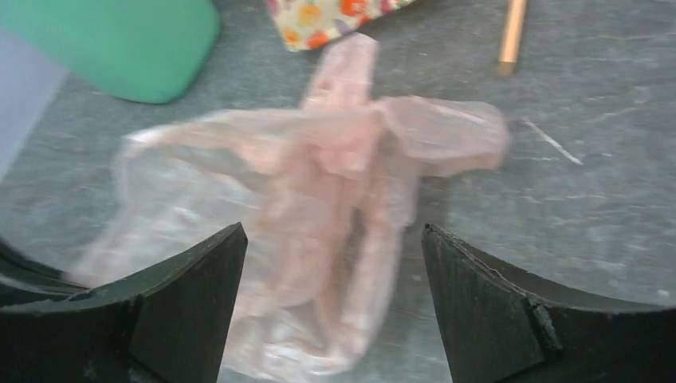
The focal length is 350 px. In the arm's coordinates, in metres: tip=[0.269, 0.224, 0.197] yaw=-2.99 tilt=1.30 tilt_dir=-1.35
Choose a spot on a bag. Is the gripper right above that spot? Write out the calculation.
Bag: at (319, 207)
Going straight down, the gripper lands at: (384, 289)
Offset right in the image ≈ -0.033 m
Offset up in the image ≈ 0.045 m
Image right, in the arm's axes = (cos(yaw), sin(yaw)) = (cos(-2.99), sin(-2.99)) = (-0.989, -0.151)
Image up, in the arm's axes = (-sin(yaw), cos(yaw)) = (0.151, -0.989)
Move = offset right × image right + offset up × image up = -0.033 × (-0.989, -0.151) + 0.045 × (0.151, -0.989) = (0.039, -0.040) m
Target = tip + move = (0.269, 0.224) + (0.039, -0.040) = (0.308, 0.184) m
Length of the move = √(0.039² + (-0.040)²) = 0.056 m
Lined up (within 0.02 m)? 0.056 ≥ 0.02, so no
